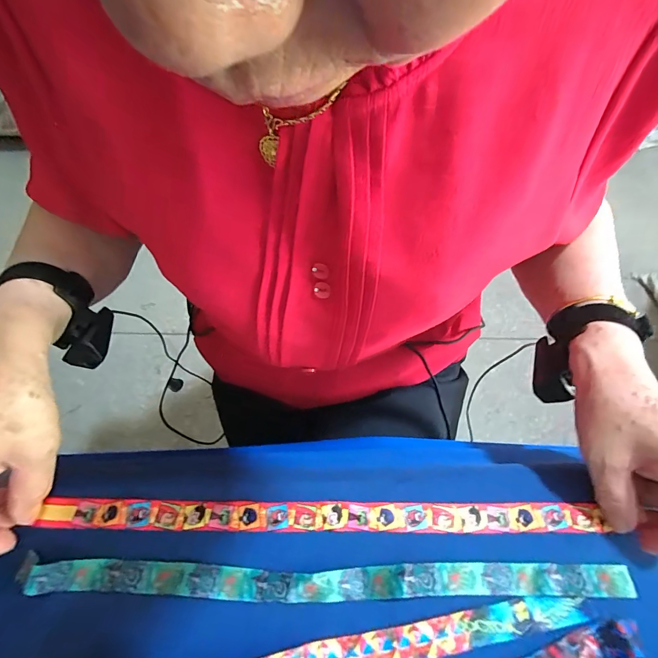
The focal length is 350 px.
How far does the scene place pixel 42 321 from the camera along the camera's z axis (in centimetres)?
27.8

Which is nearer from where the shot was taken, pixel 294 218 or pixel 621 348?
pixel 294 218

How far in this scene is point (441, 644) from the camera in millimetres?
230

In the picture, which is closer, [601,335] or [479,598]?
[479,598]

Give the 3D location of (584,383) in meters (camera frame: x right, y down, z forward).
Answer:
(0.196, 0.042, 0.266)

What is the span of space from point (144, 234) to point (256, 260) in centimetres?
9.9

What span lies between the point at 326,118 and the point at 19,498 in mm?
333

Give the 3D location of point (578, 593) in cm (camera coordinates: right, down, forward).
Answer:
(17.5, 18.6, 24.2)

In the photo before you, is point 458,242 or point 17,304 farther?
point 17,304

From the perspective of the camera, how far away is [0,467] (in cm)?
23.9

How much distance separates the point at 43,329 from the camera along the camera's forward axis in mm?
277

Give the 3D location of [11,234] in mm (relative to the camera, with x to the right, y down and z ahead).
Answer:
(-1763, -527, 1924)

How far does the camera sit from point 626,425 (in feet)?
0.786

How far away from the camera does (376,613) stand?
0.242 meters

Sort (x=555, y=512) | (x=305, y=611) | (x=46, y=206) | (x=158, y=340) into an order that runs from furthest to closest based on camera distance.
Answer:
(x=158, y=340) → (x=46, y=206) → (x=555, y=512) → (x=305, y=611)

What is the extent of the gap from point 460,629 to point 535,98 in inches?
12.98

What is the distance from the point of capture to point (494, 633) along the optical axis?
0.235 metres

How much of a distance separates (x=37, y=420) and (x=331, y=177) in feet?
0.870

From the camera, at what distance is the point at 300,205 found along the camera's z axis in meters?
0.207

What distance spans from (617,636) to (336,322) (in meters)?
0.278

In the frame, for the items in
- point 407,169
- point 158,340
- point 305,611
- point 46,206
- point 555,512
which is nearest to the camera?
point 407,169

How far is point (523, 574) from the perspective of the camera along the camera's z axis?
0.250 meters

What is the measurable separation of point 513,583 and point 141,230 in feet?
1.222
